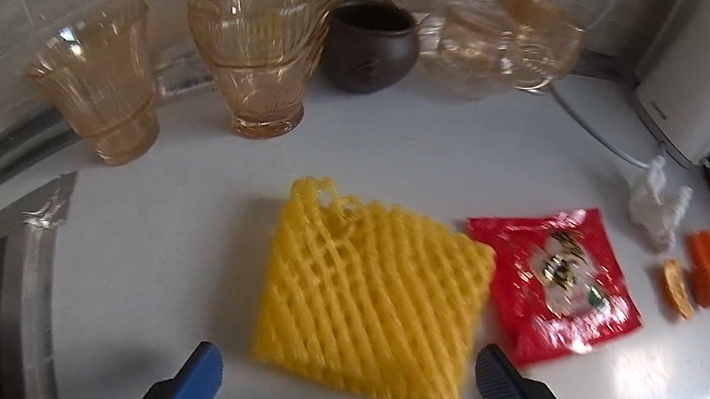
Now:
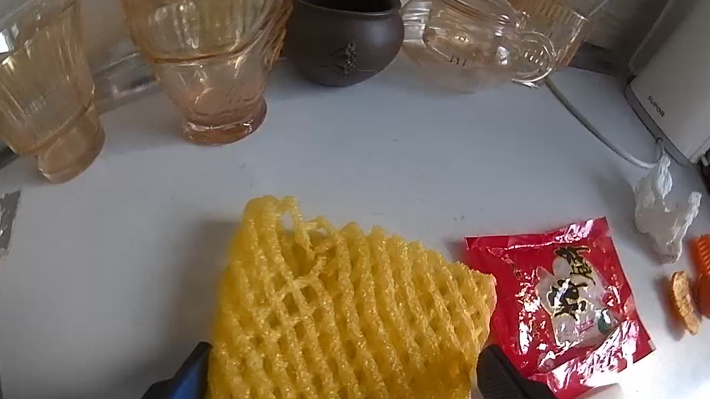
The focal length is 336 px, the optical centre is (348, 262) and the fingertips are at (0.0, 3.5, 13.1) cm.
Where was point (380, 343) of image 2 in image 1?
[399, 292]
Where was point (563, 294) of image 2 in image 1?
[555, 269]
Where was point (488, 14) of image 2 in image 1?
[493, 31]
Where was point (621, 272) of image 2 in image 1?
[612, 256]
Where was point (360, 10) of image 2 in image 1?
[384, 29]
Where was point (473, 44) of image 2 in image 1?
[479, 57]
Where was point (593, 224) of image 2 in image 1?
[587, 213]
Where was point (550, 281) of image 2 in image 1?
[543, 257]
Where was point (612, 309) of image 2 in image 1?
[602, 286]
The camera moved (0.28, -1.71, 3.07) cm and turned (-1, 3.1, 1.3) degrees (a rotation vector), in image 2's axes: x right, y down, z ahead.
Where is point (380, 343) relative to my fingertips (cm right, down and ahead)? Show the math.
Match in image 1: (399, 292)
Lens distortion: small
Corrected for the turn = (399, 292) rotated by (1, -3.1, -1.3) degrees = (381, 285)
Disparity in y = 285 − 343 = -58 px
Pixels from centre = 285 − 262 = 23 px
Depth = (focal length × move down − pixels from centre × move ahead) / disparity = (336 × (-1.71) − 23 × 3.07) / (-58) = (-574.56 − 70.61) / (-58) = -645.17 / (-58) = 11.1 cm
Right of the camera = (x − centre x) × depth / focal length = (380 − 348) × 11.1 / 336 = 1.1 cm
Down from the camera = (y − centre y) × depth / focal length = (343 − 262) × 11.1 / 336 = 2.7 cm
Offset = (right, down, depth) − fingertips = (1.1, 2.7, 11.1) − (0.0, 3.5, 13.1) = (1.1, -0.8, -2.0) cm
Would closing now pinch that exact spot? maybe
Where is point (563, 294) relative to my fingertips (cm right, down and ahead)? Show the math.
Match in image 1: (555, 269)
Lens distortion: too large to triangulate
Estimated depth ≈ 13.7 cm
Right of the camera ≈ 10.3 cm
Down from the camera ≈ 1.6 cm
Offset = (right, down, depth) − fingertips = (10.3, 1.6, 13.7) − (0.0, 3.5, 13.1) = (10.3, -1.9, 0.6) cm
Would closing now pinch that exact spot? no
